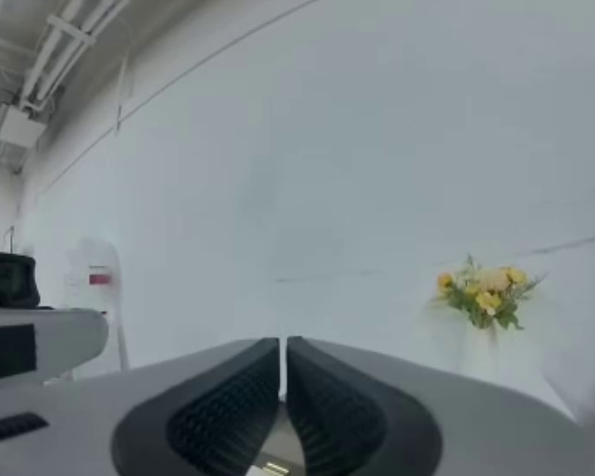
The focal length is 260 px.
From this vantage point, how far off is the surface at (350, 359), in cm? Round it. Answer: 9
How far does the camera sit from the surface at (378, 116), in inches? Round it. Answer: 28
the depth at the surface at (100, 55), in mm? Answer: 1812
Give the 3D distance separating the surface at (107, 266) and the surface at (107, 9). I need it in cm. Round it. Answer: 160
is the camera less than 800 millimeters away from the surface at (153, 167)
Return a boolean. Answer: False
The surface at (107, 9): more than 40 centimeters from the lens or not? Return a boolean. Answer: True
